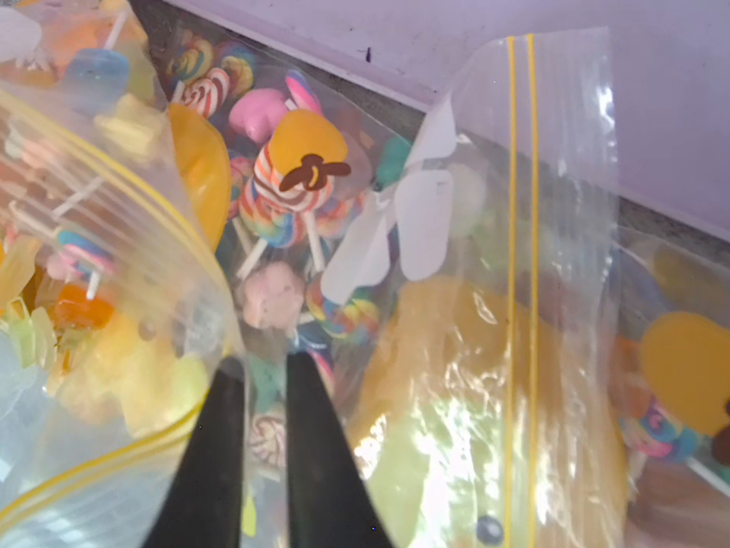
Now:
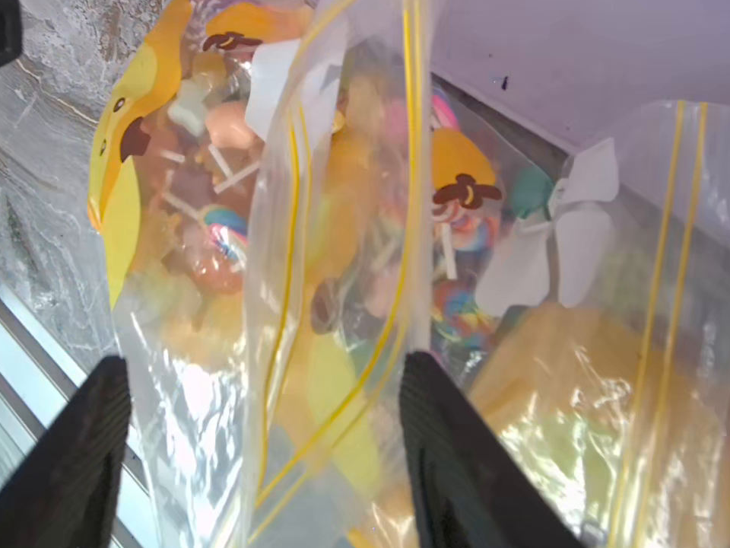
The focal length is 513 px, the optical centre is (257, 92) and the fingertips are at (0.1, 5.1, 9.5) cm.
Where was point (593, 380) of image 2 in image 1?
[465, 356]
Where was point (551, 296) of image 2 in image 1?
[394, 269]
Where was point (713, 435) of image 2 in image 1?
[587, 396]
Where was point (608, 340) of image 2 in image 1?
[473, 309]
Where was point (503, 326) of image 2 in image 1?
[383, 313]
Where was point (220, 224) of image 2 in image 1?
[72, 247]
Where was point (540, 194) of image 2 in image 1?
[400, 163]
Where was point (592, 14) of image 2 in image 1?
out of view
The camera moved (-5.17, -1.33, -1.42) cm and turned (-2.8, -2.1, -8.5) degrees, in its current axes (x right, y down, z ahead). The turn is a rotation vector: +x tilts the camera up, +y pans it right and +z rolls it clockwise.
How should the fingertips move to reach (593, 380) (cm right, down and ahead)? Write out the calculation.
In image 1: (465, 356)
Lens distortion: small
Without the rotation = (465, 356) rotated by (2.8, 2.1, 8.5) degrees = (442, 357)
Shift in x = 442 − 593 = -151 px
Pixels from centre = 442 − 257 = 185 px
Depth = (focal length × move right − pixels from centre × move ahead) / shift = (513 × (-5.17) − 185 × (-1.42)) / (-151) = (-2652.21 − (-262.7)) / (-151) = -2389.51 / (-151) = 15.8 cm
Right of the camera ≈ 10.4 cm
Down from the camera ≈ 8.3 cm
Offset = (right, down, depth) − fingertips = (10.4, 8.3, 15.8) − (0.1, 5.1, 9.5) = (10.3, 3.2, 6.3) cm
If I closed now, would that point be between the fingertips? no
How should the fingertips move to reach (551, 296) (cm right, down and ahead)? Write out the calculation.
In image 1: (394, 269)
Lens distortion: small
Without the rotation = (394, 269) rotated by (2.8, 2.1, 8.5) degrees = (386, 262)
Shift in x = 386 − 551 = -165 px
Pixels from centre = 386 − 257 = 129 px
Depth = (focal length × move right − pixels from centre × move ahead) / shift = (513 × (-5.17) − 129 × (-1.42)) / (-165) = (-2652.21 − (-183.18)) / (-165) = -2469.03 / (-165) = 15.0 cm
Right of the camera ≈ 8.6 cm
Down from the camera ≈ 5.6 cm
Offset = (right, down, depth) − fingertips = (8.6, 5.6, 15.0) − (0.1, 5.1, 9.5) = (8.5, 0.5, 5.5) cm
If I closed now, would that point be between the fingertips? no
